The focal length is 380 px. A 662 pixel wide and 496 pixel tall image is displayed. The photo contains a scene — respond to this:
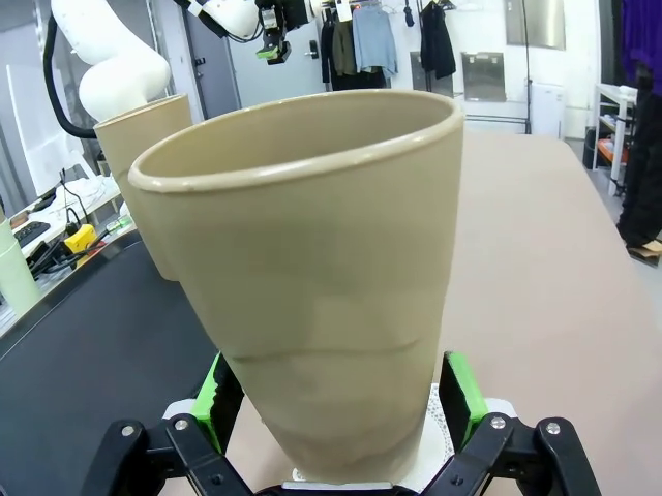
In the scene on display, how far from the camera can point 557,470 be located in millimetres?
70

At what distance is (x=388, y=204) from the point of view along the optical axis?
62 millimetres

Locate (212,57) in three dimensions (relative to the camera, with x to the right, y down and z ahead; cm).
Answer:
(-152.5, -247.7, 400.3)

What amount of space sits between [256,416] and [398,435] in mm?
114

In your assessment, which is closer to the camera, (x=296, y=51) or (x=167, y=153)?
(x=167, y=153)

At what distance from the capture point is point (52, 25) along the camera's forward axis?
0.52 m

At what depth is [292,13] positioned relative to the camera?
1.639 feet

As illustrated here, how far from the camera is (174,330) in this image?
0.878 feet

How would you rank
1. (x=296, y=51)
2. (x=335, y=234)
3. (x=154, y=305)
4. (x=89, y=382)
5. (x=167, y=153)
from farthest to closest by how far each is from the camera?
(x=296, y=51)
(x=154, y=305)
(x=89, y=382)
(x=167, y=153)
(x=335, y=234)

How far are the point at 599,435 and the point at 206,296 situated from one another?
0.20 meters

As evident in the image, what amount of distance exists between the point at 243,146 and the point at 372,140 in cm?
4.1

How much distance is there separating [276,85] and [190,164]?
420.3 centimetres

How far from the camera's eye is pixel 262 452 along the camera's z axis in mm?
177

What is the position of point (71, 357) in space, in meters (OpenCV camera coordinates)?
(-0.221, 0.082, 0.252)

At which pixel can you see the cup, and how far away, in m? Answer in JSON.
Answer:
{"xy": [310, 268], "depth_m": 0.065}

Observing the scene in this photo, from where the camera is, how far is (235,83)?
154.24 inches

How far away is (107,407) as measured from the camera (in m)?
0.20

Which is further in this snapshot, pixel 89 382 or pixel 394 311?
pixel 89 382
